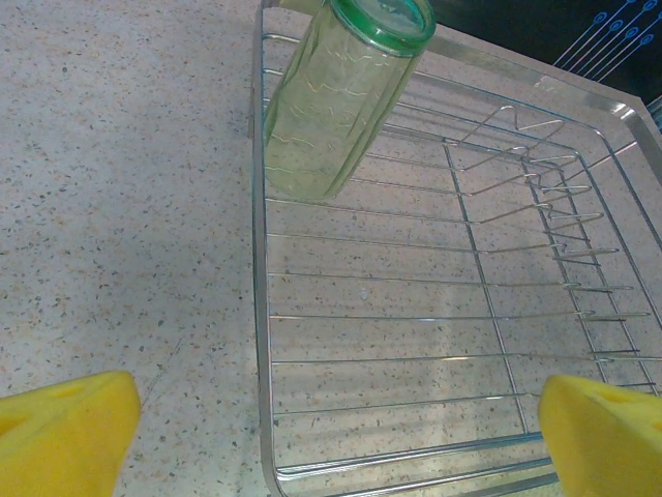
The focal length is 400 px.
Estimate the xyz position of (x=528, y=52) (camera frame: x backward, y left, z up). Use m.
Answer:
(-0.632, -0.313, 0.310)

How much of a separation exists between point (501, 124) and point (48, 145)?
0.487 meters

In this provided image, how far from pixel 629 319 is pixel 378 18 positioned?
0.434m

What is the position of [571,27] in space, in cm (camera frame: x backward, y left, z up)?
(-60.1, -36.3, 33.3)

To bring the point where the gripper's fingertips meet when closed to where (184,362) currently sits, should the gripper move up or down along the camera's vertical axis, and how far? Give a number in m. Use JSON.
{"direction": "down", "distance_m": 0.037}

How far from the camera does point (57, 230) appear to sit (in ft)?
0.838

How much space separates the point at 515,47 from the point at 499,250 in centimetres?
39.9

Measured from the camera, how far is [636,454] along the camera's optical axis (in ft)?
0.212

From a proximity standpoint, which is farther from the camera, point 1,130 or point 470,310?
point 470,310

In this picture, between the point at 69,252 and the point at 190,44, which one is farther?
the point at 190,44

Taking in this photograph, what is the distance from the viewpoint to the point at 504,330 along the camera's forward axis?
1.188ft

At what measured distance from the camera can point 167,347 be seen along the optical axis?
0.250 metres

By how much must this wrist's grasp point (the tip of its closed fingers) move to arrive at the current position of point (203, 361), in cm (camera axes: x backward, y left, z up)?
(-16.1, 8.2, -3.8)

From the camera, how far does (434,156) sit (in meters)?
0.435

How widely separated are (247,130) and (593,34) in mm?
593

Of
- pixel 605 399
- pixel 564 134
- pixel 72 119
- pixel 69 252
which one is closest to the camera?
pixel 605 399

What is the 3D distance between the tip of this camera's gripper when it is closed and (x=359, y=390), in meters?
0.204

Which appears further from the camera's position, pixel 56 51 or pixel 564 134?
pixel 564 134

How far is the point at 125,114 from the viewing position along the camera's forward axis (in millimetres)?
312

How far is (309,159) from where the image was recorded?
0.907 feet

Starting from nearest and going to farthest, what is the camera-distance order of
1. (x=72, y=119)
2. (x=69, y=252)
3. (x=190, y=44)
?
(x=69, y=252), (x=72, y=119), (x=190, y=44)

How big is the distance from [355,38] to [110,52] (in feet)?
0.791

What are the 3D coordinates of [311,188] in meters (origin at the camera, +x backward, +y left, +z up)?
(-0.301, 0.014, 0.044)

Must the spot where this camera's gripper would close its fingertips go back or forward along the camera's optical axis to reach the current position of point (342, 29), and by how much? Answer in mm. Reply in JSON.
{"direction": "forward", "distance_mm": 114}

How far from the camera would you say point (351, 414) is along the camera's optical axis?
275 mm

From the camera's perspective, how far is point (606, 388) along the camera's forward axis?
0.081 m

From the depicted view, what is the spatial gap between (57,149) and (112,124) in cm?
4.3
